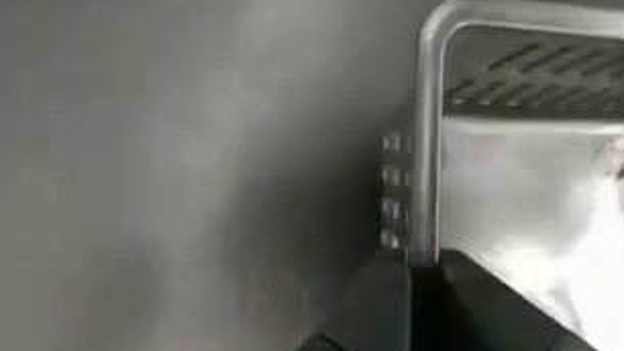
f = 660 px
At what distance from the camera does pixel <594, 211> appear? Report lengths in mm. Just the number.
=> 174
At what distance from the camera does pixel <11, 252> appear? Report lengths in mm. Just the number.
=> 173
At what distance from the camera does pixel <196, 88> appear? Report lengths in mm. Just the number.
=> 177
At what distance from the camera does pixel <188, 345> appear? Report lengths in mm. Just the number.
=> 174
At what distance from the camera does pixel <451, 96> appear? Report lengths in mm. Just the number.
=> 153
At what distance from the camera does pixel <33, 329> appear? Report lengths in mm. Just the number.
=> 173
